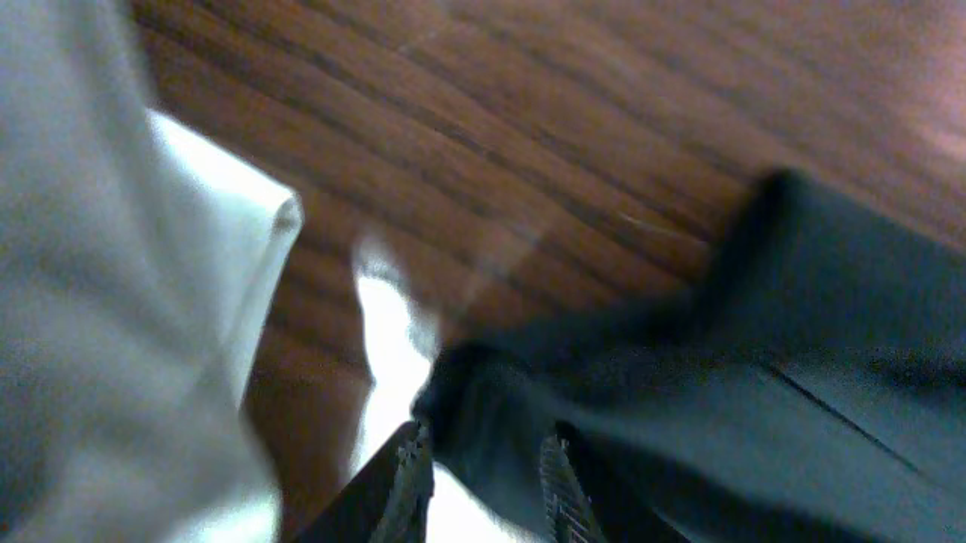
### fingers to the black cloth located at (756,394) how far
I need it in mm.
~62 mm.

